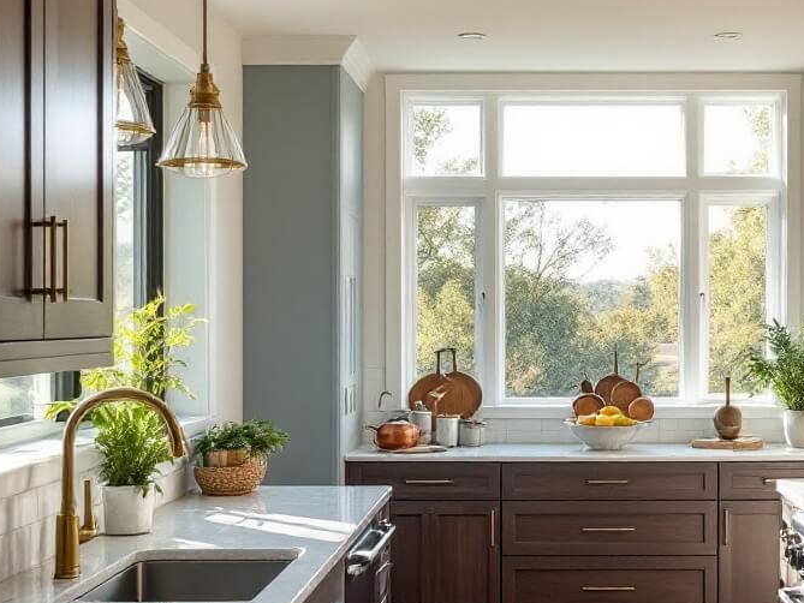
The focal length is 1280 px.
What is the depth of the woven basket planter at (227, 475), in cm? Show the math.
Edge pixels: (196, 483), (262, 471)
Actual size ~ 22.3 cm
Apparent size = sqrt((262 - 196)**2 + (483 - 471)**2) = 67 px
Distance from the camera = focal length * actual size / apparent size = 1280 * 22.3 / 67 = 426.0 cm
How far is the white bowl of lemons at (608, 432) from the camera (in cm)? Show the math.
Edge pixels: (568, 424), (639, 424)
Actual size ~ 34.3 cm
Apparent size = 639 - 568 = 71 px
Distance from the camera = focal length * actual size / apparent size = 1280 * 34.3 / 71 = 618.4 cm
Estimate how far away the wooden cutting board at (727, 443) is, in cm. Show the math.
Edge pixels: (690, 443), (764, 443)
Actual size ~ 35.7 cm
Apparent size = 764 - 690 = 74 px
Distance from the camera = focal length * actual size / apparent size = 1280 * 35.7 / 74 = 617.5 cm
